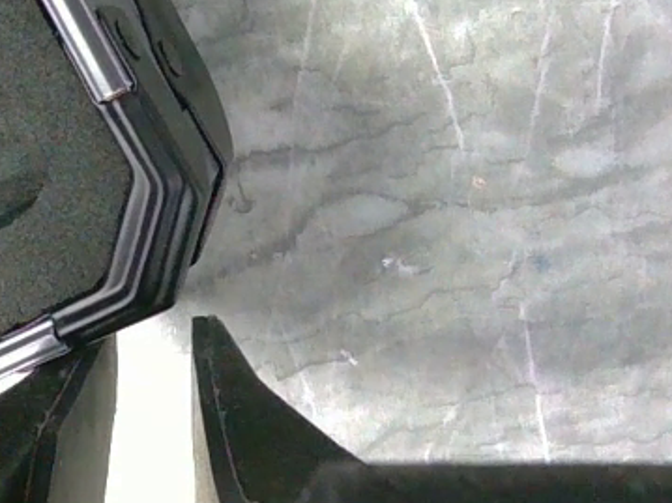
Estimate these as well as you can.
Give me the depth of point <343, 98>.

Estimated at 14.8 cm.

Straight-line distance, point <568, 427> to point <508, 199>?

Roughly 4.8 cm.

How far back from the lens is point <412, 229>?

Approximately 15.6 cm.

In the actual world, point <343, 98> is how far from point <423, 346>?

I'd say 5.1 cm.

How far does point <423, 346> lie from the point of view of this shot?

Depth: 16.3 cm.

What's the straight distance from point <410, 113> over to point <364, 320>?

Roughly 4.1 cm.

If I'm looking through this camera, how far away is point <410, 113>?

Close to 14.9 cm.

How far is point <568, 427> from where the picture was taken?

That's 16.9 cm.

